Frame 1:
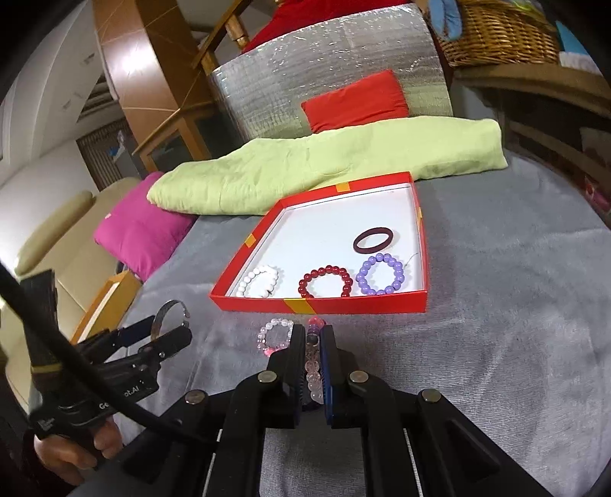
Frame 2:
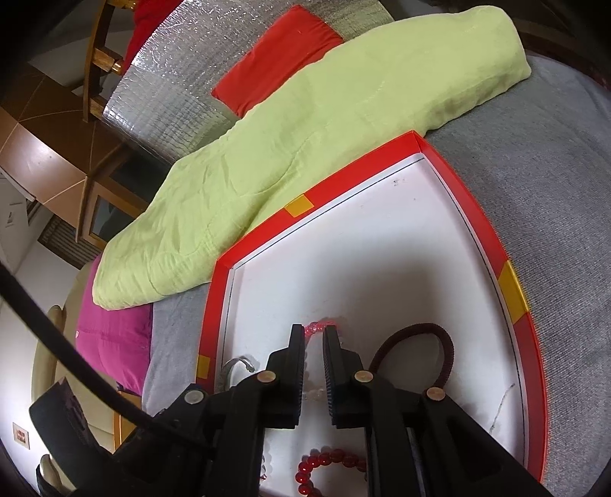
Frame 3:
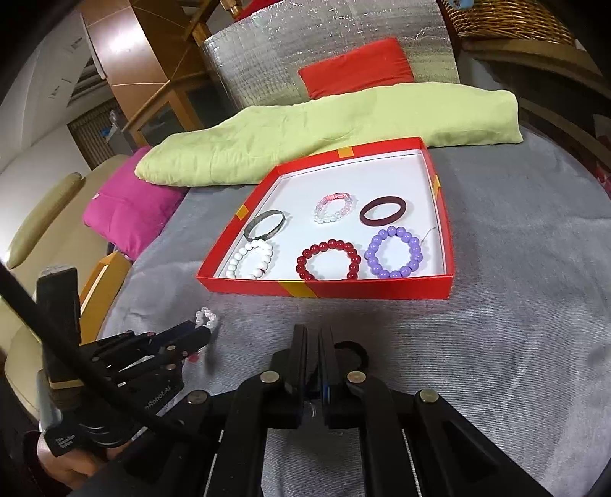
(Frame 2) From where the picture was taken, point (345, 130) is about 19.4 centimetres away.
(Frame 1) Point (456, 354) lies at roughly 15.2 centimetres from the camera.
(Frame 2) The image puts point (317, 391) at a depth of 14.1 centimetres.
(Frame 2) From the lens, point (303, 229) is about 22.6 centimetres away.
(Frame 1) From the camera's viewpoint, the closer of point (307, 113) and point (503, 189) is point (503, 189).
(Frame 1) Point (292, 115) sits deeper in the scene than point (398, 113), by 21.1 centimetres.
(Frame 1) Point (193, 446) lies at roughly 4.5 centimetres from the camera.
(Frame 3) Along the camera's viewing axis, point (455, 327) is 14.1 centimetres out.
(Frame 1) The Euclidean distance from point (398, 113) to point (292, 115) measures 46.2 centimetres.
